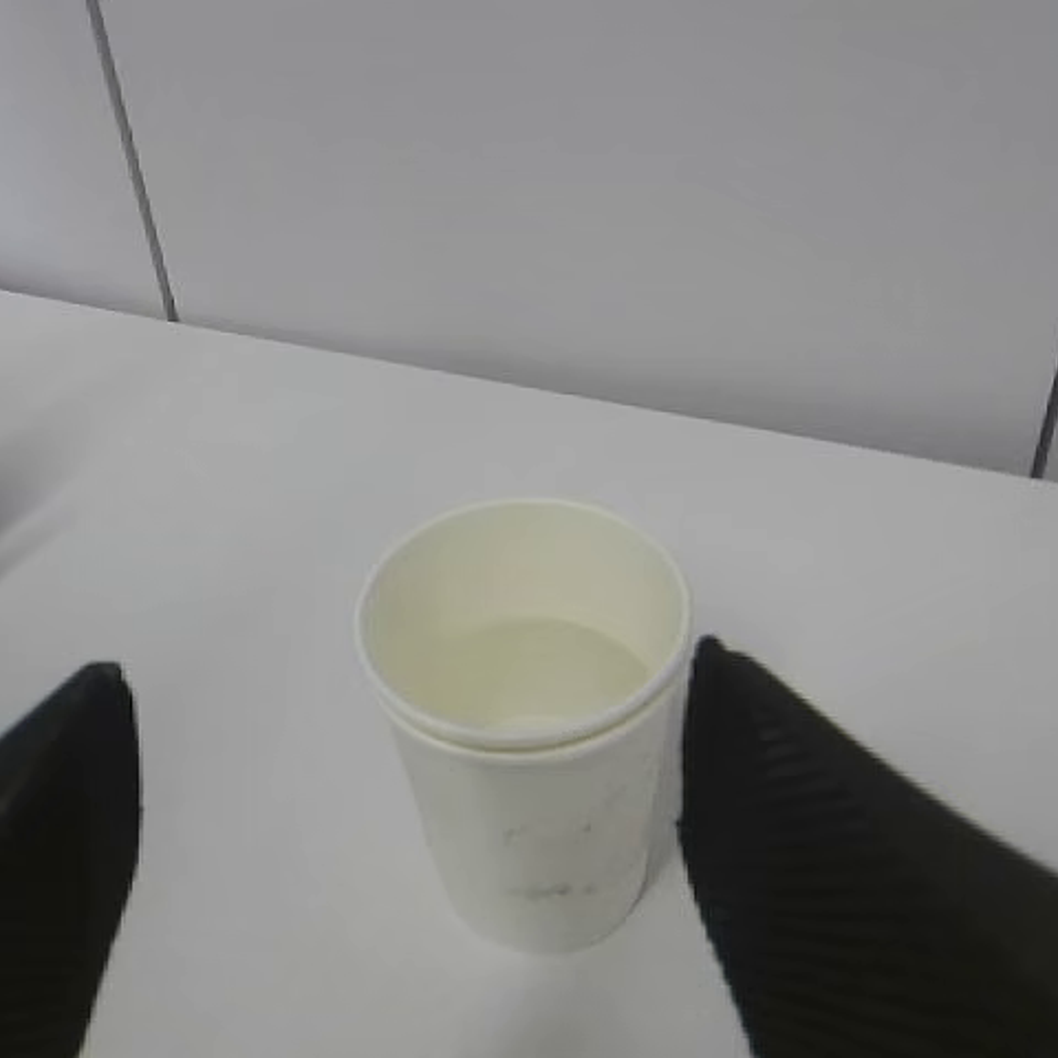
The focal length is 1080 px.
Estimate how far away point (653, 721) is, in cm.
22.7
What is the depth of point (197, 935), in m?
0.280
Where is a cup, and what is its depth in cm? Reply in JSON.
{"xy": [525, 622], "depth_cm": 28.4}
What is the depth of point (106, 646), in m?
0.372
